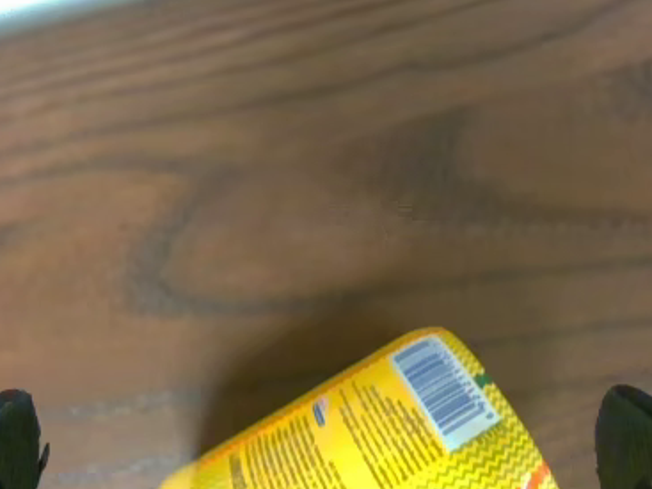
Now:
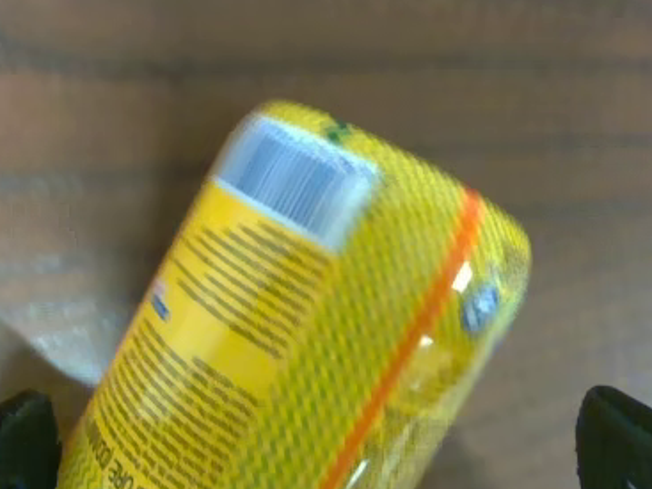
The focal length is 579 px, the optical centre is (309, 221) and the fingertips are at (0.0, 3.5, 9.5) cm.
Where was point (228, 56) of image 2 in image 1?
[325, 290]
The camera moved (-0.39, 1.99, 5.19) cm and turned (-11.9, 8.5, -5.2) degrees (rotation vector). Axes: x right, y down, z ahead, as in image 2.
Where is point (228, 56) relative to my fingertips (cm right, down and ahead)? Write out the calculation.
Match in image 1: (325, 290)
Lens distortion: small
Corrected for the turn = (325, 290) rotated by (11.9, -8.5, 5.2) degrees = (238, 167)
Disparity in y = 167 - 56 = 111 px
Pixels from centre = 167 - 221 = -54 px
Depth = (focal length * move down - pixels from centre * move ahead) / disparity = (579 * 1.99 - (-54) * 5.19) / 111 = (1152.21 - (-280.26)) / 111 = 1432.47 / 111 = 12.9 cm
Right of the camera = (x - centre x) * depth / focal length = (228 - 309) * 12.9 / 579 = -1.8 cm
Down from the camera = (y - centre y) * depth / focal length = (56 - 221) * 12.9 / 579 = -3.7 cm
Offset = (right, down, depth) - fingertips = (-1.8, -3.7, 12.9) - (0.0, 3.5, 9.5) = (-1.8, -7.2, 3.4) cm
Between the fingers? no
